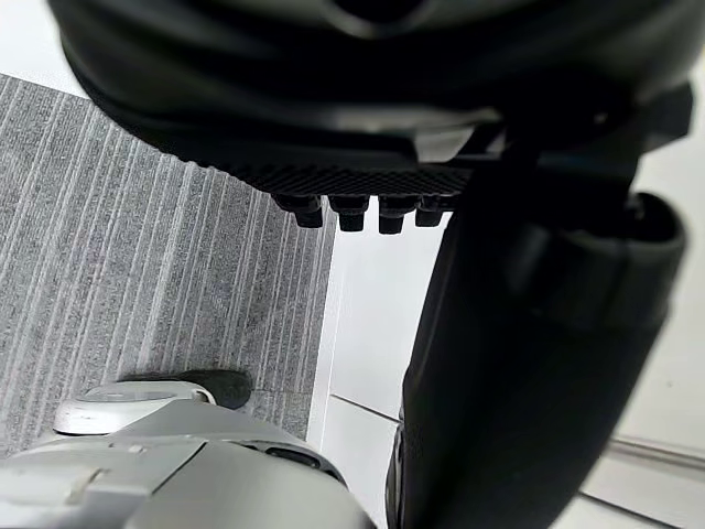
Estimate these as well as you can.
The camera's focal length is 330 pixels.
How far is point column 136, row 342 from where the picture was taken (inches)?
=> 21.1 in
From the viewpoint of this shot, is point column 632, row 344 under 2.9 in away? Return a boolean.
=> True
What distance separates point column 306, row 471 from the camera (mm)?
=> 124 mm
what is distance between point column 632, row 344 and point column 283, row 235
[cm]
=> 65.3 cm
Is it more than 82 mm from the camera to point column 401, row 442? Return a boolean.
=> False
